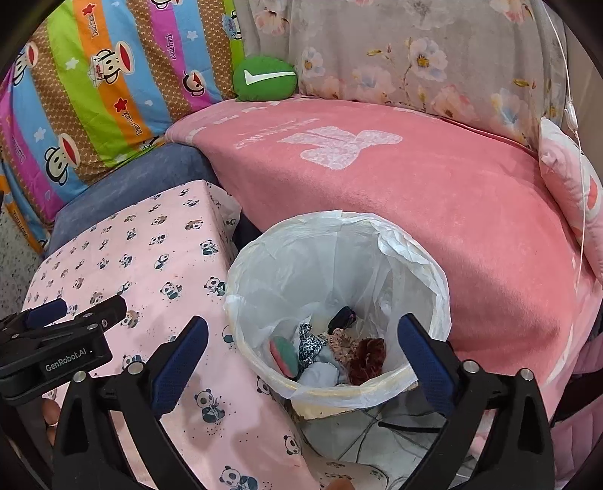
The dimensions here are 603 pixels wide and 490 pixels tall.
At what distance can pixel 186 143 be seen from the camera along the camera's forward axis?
0.790m

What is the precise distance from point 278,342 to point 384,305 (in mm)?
181

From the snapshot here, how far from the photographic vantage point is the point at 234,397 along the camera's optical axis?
185 millimetres

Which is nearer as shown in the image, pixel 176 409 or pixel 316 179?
pixel 176 409

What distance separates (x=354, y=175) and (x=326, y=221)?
0.109 m

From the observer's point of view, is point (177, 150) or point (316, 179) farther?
point (177, 150)

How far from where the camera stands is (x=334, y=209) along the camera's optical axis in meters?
0.381

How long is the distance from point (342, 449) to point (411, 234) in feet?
2.706

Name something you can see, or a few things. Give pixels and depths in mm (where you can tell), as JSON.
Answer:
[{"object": "striped monkey-print quilt", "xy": [94, 83]}, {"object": "pink panda-print table", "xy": [150, 264], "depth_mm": 322}, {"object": "round trash bin", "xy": [418, 260], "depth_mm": 262}, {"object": "leopard-print cloth", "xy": [311, 343], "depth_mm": 388}, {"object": "pink blanket", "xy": [377, 196], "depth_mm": 328}, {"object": "floral cover", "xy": [414, 57]}]

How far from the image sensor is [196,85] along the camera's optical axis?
33.62 inches

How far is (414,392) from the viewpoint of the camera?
29.72 inches

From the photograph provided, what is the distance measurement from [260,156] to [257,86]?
2.804 feet

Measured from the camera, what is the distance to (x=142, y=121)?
763 millimetres

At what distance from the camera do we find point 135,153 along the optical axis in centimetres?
84.0

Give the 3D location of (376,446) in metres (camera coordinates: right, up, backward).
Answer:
(0.275, -0.724, -0.621)

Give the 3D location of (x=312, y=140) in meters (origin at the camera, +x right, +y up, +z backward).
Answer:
(0.022, 0.263, -0.499)

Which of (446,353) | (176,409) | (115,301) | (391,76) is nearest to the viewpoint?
(446,353)

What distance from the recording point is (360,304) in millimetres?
421
